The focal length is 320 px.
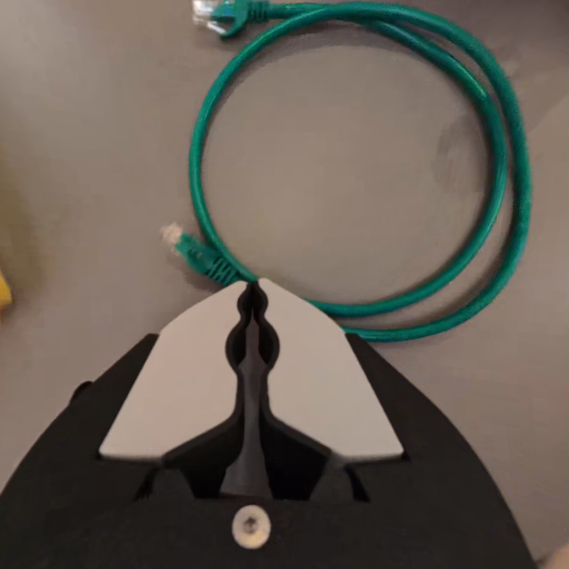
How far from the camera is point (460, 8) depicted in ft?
0.66

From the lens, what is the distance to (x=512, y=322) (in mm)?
167

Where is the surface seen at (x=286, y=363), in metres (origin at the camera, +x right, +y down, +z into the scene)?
(0.000, 0.022, 0.083)

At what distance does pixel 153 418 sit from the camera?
65 millimetres

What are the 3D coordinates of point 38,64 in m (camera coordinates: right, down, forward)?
(-0.135, -0.119, 0.169)

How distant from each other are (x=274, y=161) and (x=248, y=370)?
0.360ft

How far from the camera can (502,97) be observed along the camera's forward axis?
7.28 inches

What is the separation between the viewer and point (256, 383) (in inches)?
5.84

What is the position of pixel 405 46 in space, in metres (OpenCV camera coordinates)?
(0.064, -0.130, 0.194)

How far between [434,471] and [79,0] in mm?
270

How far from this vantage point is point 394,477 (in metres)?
0.06

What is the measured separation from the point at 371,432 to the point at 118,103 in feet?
0.65

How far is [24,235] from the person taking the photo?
0.15 m

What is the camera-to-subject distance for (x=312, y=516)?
4.8 centimetres

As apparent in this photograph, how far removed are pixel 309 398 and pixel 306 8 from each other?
20.8cm

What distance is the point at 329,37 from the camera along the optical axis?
7.49 inches

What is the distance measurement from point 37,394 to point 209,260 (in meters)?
0.10

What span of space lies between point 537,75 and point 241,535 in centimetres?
25.8
